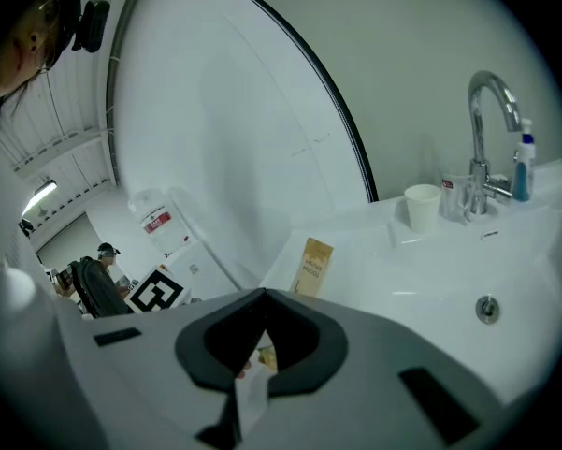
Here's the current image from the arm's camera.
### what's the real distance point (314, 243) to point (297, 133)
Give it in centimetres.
28.1 centimetres

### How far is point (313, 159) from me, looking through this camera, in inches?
13.6 inches

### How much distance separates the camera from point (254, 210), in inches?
21.0 inches

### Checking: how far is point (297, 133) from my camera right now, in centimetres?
32.3 centimetres

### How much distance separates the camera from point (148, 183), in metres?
0.941 metres

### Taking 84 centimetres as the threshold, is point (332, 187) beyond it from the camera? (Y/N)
N

